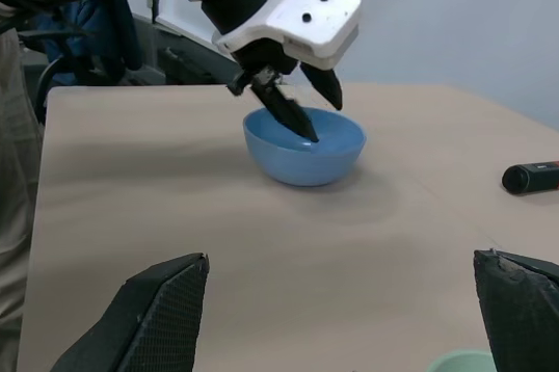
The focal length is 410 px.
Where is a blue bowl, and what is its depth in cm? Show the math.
Position in the image: (295, 168)
Opposite edges: (248, 147), (363, 147)
Apparent size = 363 - 248 = 115 px
Actual size ≈ 11.5 cm
Distance = focal length * actual size / apparent size = 410 * 11.5 / 115 = 41.0 cm
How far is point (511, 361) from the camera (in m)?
0.083
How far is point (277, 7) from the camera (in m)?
0.282
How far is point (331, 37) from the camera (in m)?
0.264
